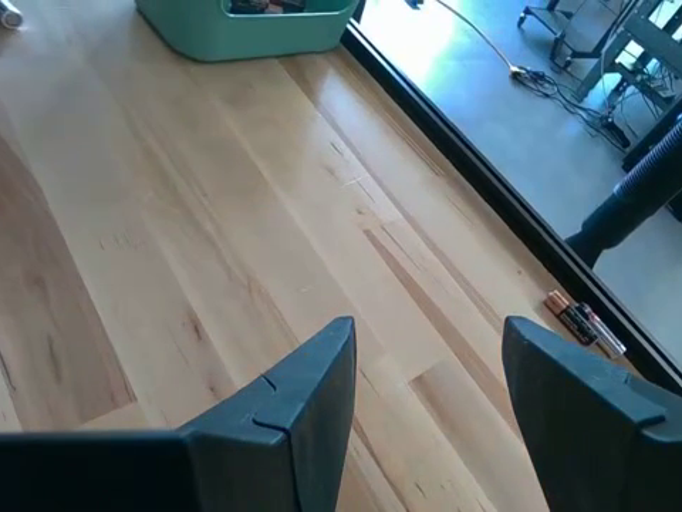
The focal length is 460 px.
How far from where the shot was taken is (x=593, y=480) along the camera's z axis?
65mm

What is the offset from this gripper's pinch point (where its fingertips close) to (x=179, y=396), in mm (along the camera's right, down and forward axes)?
(-103, 52, 136)

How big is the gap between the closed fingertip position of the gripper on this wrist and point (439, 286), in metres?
0.24

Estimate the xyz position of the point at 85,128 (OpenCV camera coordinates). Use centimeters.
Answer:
(-17.2, -8.7, 33.4)

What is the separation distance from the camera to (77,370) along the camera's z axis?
0.24m

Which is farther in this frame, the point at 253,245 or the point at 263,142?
the point at 263,142

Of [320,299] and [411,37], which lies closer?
[320,299]

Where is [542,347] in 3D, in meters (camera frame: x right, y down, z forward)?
(0.038, 0.017, 0.082)

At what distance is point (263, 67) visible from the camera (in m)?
0.44

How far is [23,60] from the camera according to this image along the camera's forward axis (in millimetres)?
356

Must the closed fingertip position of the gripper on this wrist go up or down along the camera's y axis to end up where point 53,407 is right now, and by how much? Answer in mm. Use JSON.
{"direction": "down", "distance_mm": 51}

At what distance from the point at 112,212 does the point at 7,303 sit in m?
0.08

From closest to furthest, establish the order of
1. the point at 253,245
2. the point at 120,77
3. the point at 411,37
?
the point at 253,245 < the point at 120,77 < the point at 411,37

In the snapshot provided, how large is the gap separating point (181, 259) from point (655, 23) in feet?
10.45

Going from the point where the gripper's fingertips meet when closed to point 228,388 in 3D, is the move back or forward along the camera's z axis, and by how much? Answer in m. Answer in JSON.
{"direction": "forward", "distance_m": 0.145}

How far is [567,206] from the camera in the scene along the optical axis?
6.859ft

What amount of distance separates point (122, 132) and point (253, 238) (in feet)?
0.40

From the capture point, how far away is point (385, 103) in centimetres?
46.9

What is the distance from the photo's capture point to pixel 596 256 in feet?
5.04

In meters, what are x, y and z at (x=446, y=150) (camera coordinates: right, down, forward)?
(0.104, -0.103, 0.442)

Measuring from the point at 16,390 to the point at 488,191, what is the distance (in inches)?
14.33

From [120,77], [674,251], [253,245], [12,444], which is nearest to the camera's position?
[12,444]

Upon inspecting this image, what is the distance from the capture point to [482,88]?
2.55m

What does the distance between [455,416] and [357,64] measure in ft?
1.24

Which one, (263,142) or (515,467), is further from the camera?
(263,142)

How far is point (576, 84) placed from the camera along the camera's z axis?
2.96m

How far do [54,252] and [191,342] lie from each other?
9.1 centimetres
